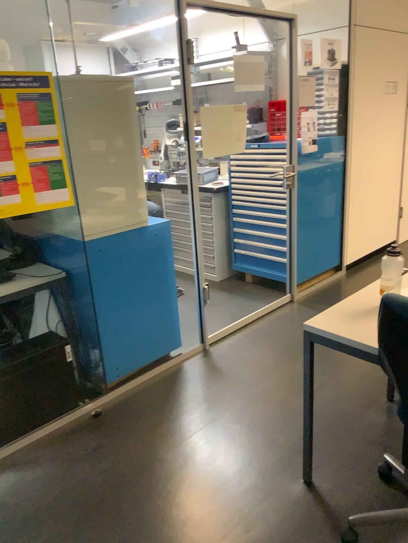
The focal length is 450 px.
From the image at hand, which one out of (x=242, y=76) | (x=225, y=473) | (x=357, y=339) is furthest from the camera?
(x=242, y=76)

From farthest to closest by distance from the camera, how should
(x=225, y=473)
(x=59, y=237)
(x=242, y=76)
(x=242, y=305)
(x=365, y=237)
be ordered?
(x=365, y=237), (x=242, y=305), (x=242, y=76), (x=59, y=237), (x=225, y=473)

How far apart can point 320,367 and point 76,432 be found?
1.45 metres

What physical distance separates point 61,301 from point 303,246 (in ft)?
6.84

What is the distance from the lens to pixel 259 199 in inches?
150

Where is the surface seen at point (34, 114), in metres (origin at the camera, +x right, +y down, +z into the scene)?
(-0.74, -0.66, 1.97)

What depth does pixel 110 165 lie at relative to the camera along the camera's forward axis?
91.7 inches

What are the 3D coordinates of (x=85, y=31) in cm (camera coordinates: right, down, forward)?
(-58, -115, 222)

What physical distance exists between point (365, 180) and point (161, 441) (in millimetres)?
3186

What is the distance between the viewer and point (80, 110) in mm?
2162

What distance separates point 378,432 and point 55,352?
162cm

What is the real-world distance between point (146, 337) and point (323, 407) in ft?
3.57

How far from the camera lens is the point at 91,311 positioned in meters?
2.52

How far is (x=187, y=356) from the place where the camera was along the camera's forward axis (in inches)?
116

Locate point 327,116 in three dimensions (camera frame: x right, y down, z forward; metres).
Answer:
(1.00, -1.20, 3.63)

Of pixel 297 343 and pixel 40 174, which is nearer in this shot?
pixel 40 174

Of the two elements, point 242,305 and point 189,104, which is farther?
point 242,305

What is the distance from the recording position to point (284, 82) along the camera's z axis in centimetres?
411

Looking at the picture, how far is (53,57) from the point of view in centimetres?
200

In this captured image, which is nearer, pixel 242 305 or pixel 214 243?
pixel 242 305

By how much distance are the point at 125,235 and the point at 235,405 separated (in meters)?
1.10

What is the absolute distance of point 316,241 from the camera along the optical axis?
393cm

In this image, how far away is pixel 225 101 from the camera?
400 centimetres
